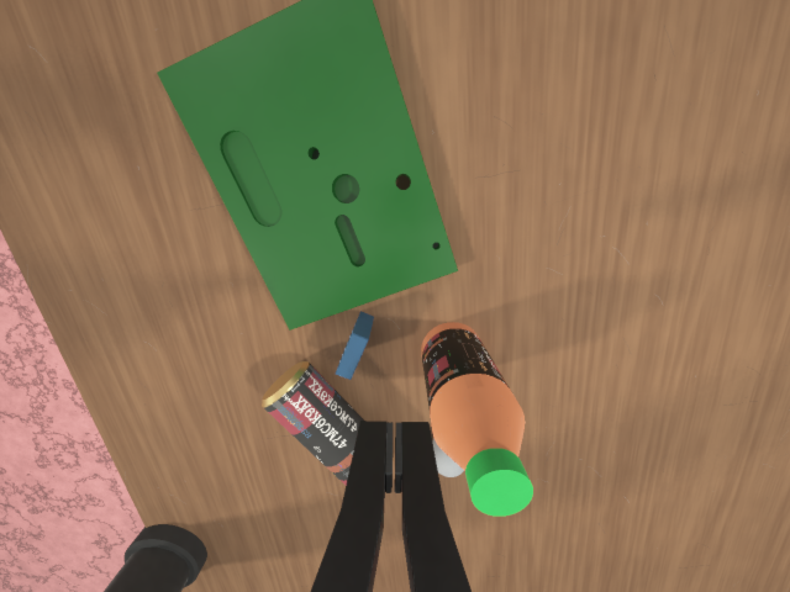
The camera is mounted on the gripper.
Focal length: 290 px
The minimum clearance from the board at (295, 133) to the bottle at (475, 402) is 48 millimetres.
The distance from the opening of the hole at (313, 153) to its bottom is 12 millimetres.
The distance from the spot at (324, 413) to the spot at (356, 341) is 80 millimetres.
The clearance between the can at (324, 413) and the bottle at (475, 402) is 79 millimetres.
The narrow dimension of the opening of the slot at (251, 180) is 25 millimetres.
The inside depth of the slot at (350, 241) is 9 millimetres.
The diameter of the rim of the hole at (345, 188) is 22 millimetres.
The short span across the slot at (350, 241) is 13 millimetres.
